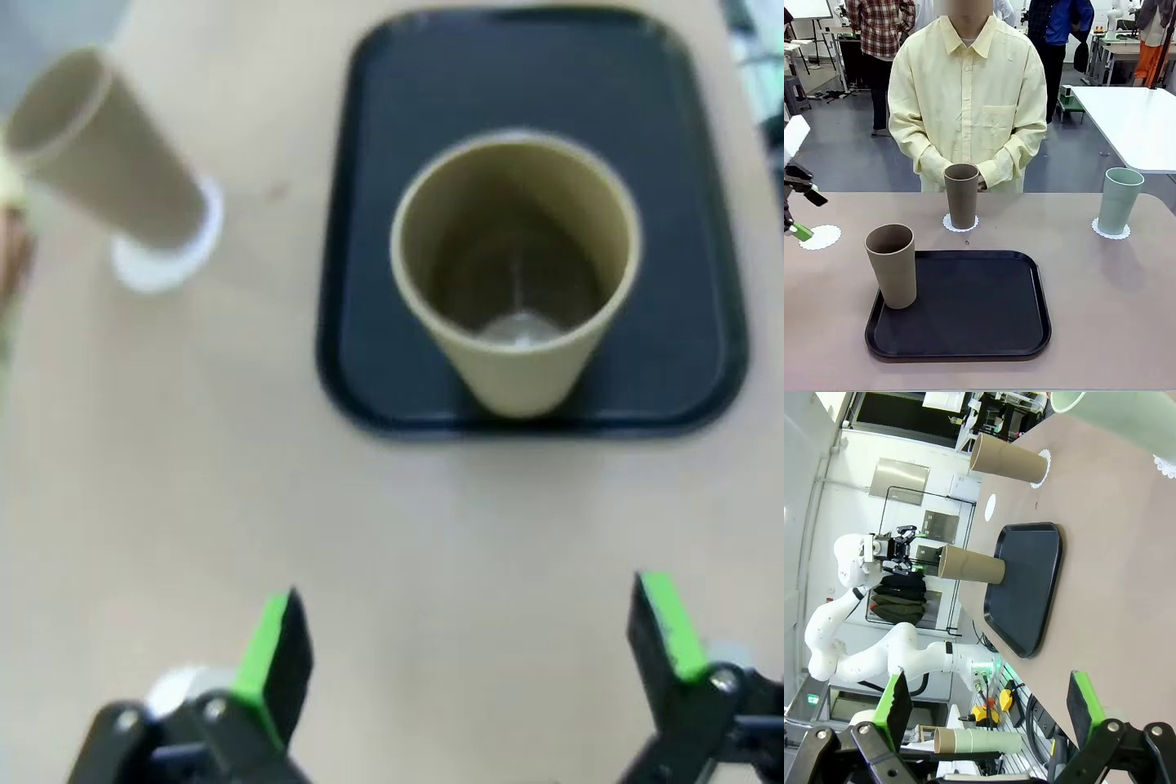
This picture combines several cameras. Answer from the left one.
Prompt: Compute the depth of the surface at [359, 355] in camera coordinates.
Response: 36.8 centimetres

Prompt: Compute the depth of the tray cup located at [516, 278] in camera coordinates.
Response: 32.3 centimetres

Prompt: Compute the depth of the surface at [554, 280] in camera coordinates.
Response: 31.3 centimetres

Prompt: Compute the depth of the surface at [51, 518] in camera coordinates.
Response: 39.1 centimetres

